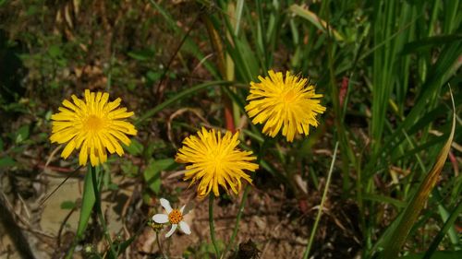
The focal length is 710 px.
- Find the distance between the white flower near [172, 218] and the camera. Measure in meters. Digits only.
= 0.313
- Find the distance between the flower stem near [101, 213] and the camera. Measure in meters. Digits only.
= 0.309
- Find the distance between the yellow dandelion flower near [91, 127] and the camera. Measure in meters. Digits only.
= 0.292
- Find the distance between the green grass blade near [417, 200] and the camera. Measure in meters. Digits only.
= 0.300
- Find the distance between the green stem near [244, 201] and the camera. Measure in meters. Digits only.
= 0.320
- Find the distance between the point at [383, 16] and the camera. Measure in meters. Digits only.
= 0.416
